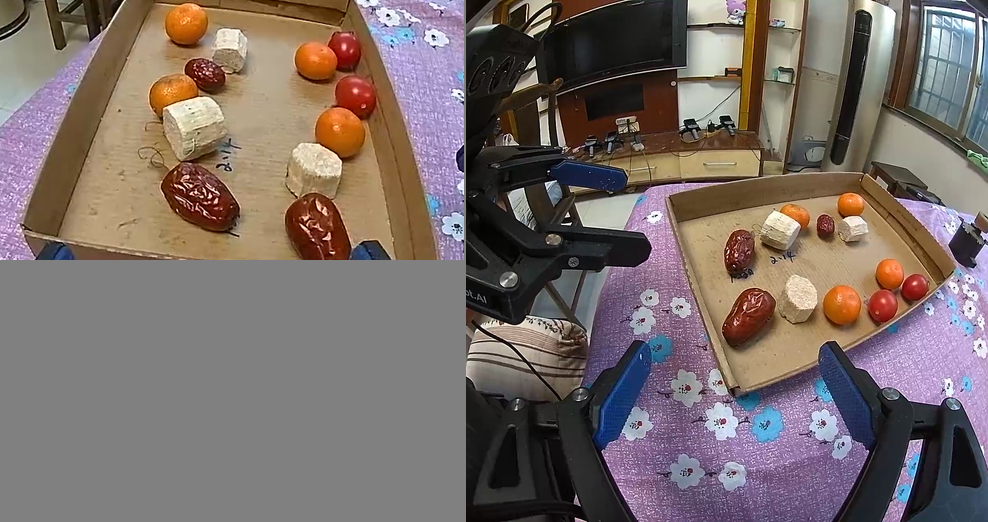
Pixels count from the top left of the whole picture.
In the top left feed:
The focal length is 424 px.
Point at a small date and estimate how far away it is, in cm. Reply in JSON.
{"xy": [205, 74], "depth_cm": 30.3}
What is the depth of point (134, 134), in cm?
27.9
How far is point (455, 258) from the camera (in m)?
0.219
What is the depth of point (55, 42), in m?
1.722
